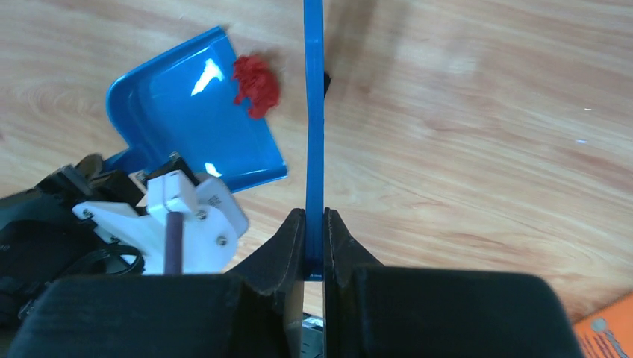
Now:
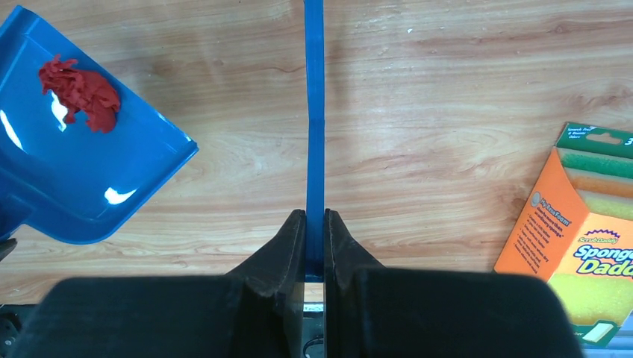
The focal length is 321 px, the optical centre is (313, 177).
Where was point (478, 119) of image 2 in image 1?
[588, 241]
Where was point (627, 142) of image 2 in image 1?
out of view
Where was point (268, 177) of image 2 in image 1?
[356, 211]
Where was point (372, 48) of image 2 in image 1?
[531, 141]
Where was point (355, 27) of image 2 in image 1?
[528, 115]
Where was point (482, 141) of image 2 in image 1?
[578, 259]
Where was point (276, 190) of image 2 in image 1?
[357, 225]
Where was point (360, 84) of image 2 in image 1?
[498, 168]
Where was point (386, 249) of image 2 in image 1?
hidden
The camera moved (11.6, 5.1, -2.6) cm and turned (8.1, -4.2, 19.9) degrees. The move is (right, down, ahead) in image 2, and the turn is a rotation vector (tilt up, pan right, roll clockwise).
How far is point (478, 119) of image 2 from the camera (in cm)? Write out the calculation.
Same point in image 1: (588, 241)
Lens distortion: small
Without the rotation = (588, 241) rotated by (-8.1, 4.2, -19.9) degrees = (651, 183)
Disparity in x = 651 - 478 = 173 px
Pixels from centre = 651 - 313 = 338 px
Depth = (focal length · move right - pixels from centre · move ahead) / disparity = (321 · 11.6 - 338 · (-2.6)) / 173 = (3723.6 - (-878.8)) / 173 = 4602.4 / 173 = 26.6 cm
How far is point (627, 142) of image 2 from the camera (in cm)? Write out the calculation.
Same point in image 1: out of view, so can't triangulate
Estimated depth ≈ 25.6 cm
